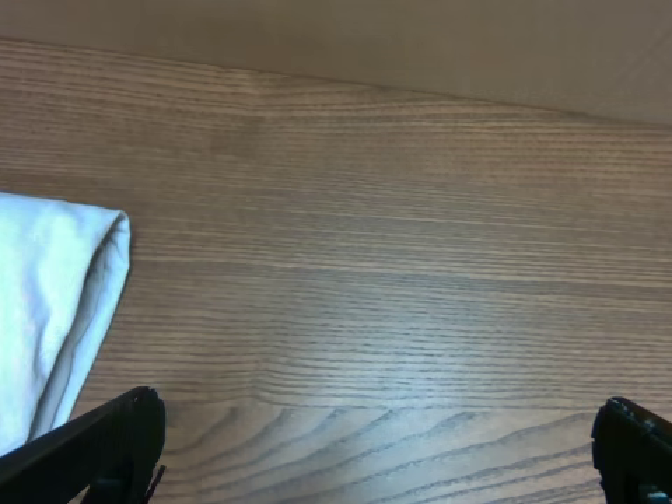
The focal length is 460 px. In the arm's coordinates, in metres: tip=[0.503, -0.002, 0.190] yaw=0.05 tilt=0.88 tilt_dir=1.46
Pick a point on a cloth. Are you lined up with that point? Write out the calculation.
Cloth: at (31, 252)
Spot straight below the gripper: (320, 437)
Error right in the image ≈ -0.156 m
Error up in the image ≈ 0.085 m
Image right, in the arm's axes = (cos(yaw), sin(yaw)) = (cos(0.05), sin(0.05)) = (0.999, 0.050)
Image up, in the arm's axes = (-sin(yaw), cos(yaw)) = (-0.050, 0.999)
Move = error right · image right + error up · image up = -0.156 · (0.999, 0.050) + 0.085 · (-0.050, 0.999) = (-0.160, 0.077) m
New position = tip + move = (0.503, -0.002) + (-0.160, 0.077) = (0.343, 0.075) m
Length of the move = √((-0.160)² + 0.077²) = 0.178 m
Lined up (within 0.02 m)? 0.178 ≥ 0.02, so no
